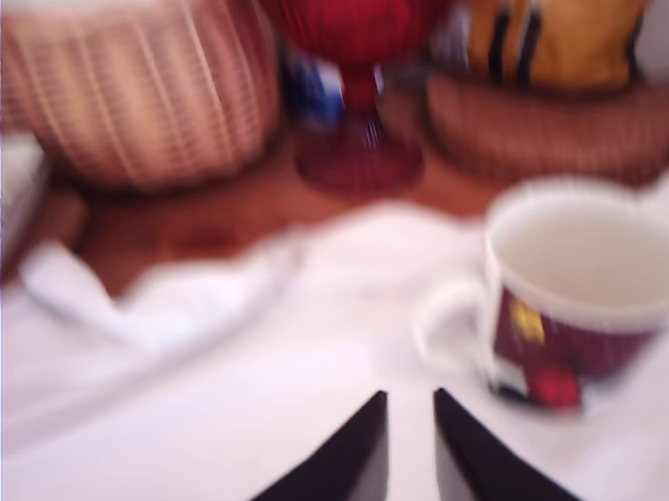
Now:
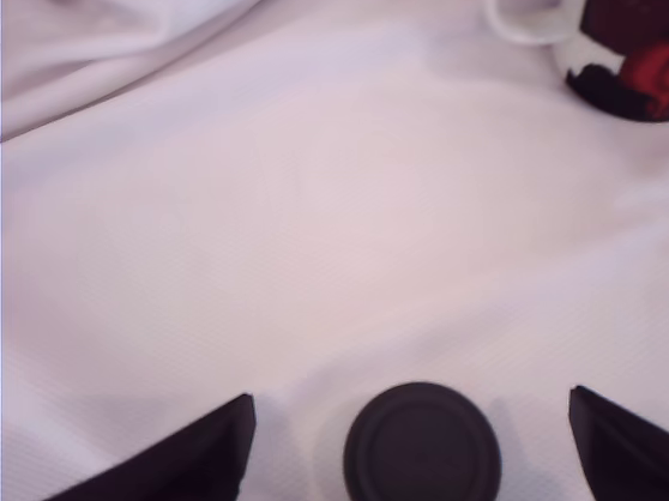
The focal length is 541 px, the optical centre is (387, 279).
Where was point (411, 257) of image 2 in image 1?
out of view
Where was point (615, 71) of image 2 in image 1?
[523, 386]
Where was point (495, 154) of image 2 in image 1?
[433, 454]
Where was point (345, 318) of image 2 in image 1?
out of view
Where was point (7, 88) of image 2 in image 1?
out of view
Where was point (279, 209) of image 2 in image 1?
out of view
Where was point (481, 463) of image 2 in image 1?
out of view
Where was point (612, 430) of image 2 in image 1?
on the gripper
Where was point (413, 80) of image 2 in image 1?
[362, 387]
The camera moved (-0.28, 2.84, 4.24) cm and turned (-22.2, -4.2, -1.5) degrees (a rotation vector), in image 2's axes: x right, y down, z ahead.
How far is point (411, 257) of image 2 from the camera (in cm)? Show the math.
In image 1: out of view, so can't triangulate
Depth ≈ 18.0 cm
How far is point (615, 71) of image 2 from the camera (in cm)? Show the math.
In image 1: (523, 386)
Lens distortion: small
With the camera's turn undone = (523, 386) rotated by (22.2, 4.2, 1.5) degrees = (566, 178)
Disparity in y = 178 - 71 = 107 px
Pixels from centre = 178 - 279 = -101 px
Depth = (focal length · move down - pixels from centre · move ahead) / disparity = (541 · 2.84 - (-101) · 4.24) / 107 = (1536.44 - (-428.24)) / 107 = 1964.68 / 107 = 18.4 cm
